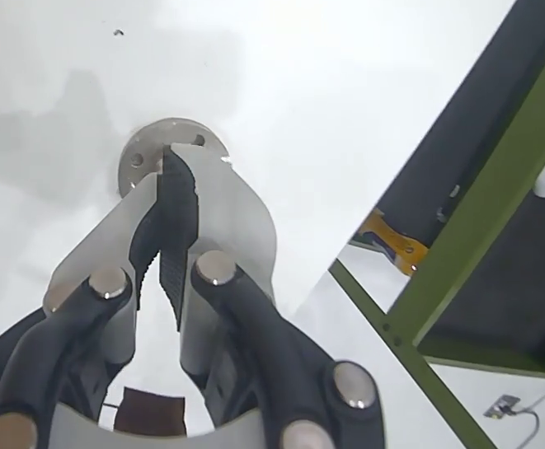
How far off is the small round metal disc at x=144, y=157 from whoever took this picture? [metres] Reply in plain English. Seen from the camera, the small round metal disc at x=144, y=157 lies at a depth of 0.179 m.
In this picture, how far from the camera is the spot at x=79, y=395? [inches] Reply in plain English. In camera coordinates, the spot at x=79, y=395 has a depth of 2.9 in.
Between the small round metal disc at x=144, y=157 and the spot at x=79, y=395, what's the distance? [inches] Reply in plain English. distance from the small round metal disc at x=144, y=157 to the spot at x=79, y=395 is roughly 5.0 in
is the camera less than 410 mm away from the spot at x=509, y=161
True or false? False
